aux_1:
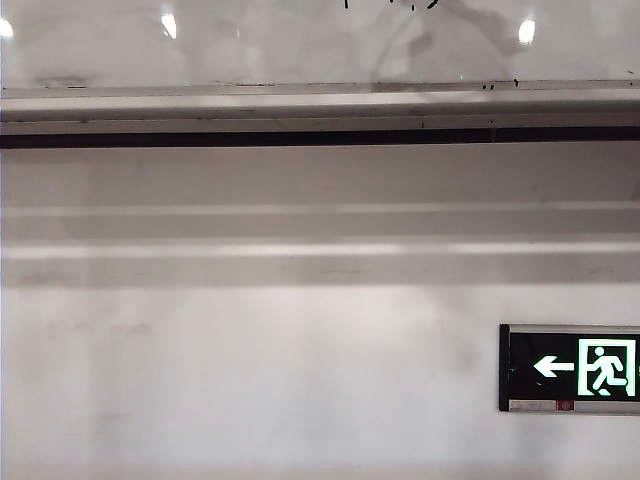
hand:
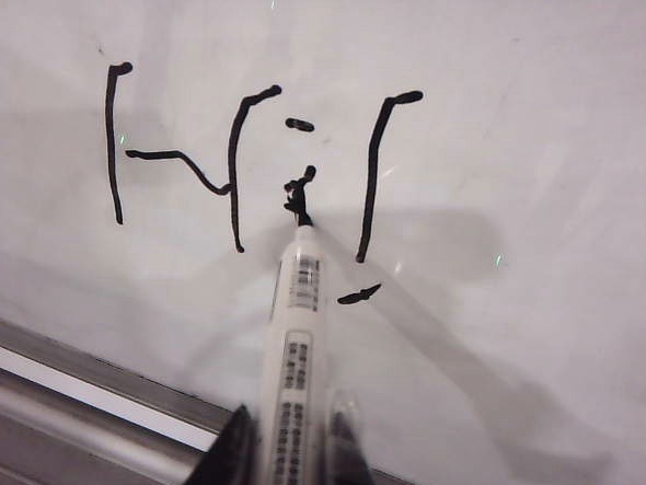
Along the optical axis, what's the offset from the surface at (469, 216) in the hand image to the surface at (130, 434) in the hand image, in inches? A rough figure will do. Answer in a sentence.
Compared with the surface at (469, 216) in the hand image, the surface at (130, 434) in the hand image is farther from the lens by 4 inches.
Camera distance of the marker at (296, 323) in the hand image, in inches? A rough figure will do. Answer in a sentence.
The marker at (296, 323) in the hand image lies at roughly 5 inches from the camera.
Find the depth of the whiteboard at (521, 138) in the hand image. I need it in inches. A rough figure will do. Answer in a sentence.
The whiteboard at (521, 138) in the hand image sits 6 inches from the camera.
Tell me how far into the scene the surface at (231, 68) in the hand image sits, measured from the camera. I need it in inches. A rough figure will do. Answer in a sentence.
The surface at (231, 68) in the hand image sits 6 inches from the camera.
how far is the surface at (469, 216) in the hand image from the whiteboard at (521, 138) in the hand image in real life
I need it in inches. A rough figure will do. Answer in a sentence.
The Euclidean distance from the whiteboard at (521, 138) in the hand image to the surface at (469, 216) in the hand image measures 1 inch.
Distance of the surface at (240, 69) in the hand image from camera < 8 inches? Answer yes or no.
yes
